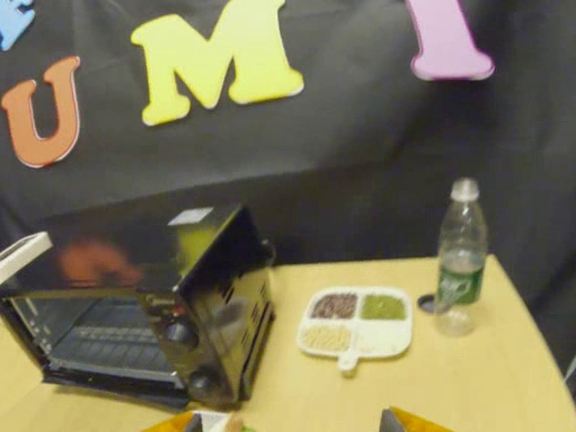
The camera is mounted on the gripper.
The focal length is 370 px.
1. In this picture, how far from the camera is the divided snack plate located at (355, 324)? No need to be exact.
Roughly 47 cm.
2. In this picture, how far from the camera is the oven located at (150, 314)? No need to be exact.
Roughly 31 cm.
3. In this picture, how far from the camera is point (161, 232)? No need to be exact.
Roughly 45 cm.
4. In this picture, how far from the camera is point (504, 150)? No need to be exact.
Roughly 62 cm.
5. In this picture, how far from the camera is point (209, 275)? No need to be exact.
Roughly 35 cm.
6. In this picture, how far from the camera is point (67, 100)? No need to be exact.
Roughly 72 cm.
